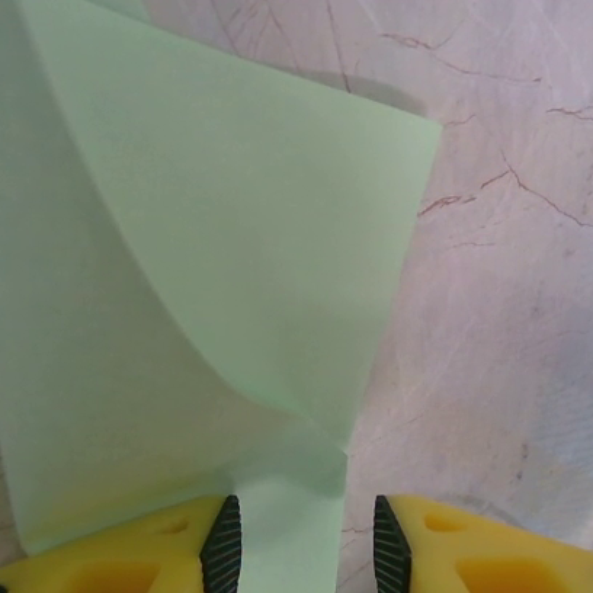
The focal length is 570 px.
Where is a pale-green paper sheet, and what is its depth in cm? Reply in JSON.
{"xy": [170, 221], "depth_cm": 6.8}
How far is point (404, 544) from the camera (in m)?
0.071
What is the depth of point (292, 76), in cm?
7.2
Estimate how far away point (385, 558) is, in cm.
8.2
